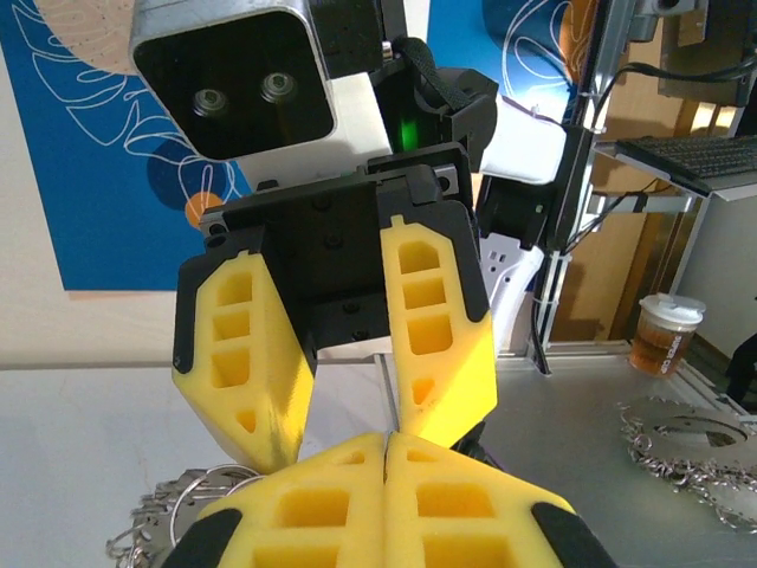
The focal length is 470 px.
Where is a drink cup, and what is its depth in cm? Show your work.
Position in the image: (666, 334)
Endpoints: (659, 376), (674, 295)
Span in the image = √((674 - 659)² + (376 - 295)²) = 82 px
True span ≈ 14.5 cm
Distance = focal length · true span / span in the image = 470 · 14.5 / 82 = 83.1 cm
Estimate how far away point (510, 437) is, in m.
0.667
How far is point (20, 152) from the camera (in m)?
0.635
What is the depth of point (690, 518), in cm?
55.6
